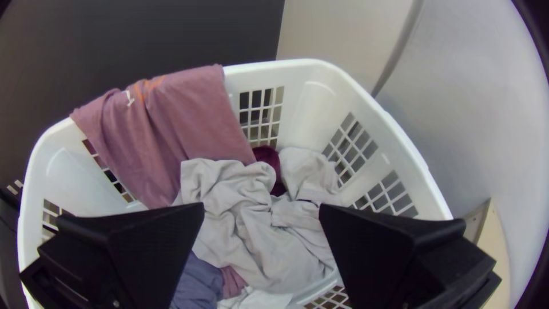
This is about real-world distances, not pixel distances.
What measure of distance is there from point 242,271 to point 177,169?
0.203m

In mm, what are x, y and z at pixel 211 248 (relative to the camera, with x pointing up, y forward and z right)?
(-141, 281, -78)

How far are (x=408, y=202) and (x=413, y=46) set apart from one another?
0.359 m

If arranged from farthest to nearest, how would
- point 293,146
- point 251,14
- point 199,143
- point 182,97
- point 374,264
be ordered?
point 251,14
point 293,146
point 199,143
point 182,97
point 374,264

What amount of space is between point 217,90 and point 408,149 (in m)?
0.277

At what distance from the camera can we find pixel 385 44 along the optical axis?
1.196ft

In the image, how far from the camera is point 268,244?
0.282 m

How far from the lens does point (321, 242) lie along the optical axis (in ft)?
0.993

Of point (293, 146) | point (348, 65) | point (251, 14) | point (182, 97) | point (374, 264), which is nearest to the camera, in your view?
point (374, 264)

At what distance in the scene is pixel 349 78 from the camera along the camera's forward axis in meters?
0.286

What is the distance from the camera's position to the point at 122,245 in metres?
0.043

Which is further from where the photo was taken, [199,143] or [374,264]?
[199,143]

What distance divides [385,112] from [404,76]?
235 mm

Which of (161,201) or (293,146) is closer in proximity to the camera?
(161,201)

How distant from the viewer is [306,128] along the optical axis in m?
0.376

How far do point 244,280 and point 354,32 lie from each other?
2.146 ft

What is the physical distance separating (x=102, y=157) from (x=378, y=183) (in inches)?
17.14

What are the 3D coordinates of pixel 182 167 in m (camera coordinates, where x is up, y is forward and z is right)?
(-0.015, 0.312, -0.131)

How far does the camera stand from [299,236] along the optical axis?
30.6cm

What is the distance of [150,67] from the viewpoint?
636 millimetres

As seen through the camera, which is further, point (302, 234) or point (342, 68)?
point (342, 68)

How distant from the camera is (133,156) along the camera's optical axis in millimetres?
262

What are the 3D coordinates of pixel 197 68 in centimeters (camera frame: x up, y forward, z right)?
(12.5, 24.6, -8.9)
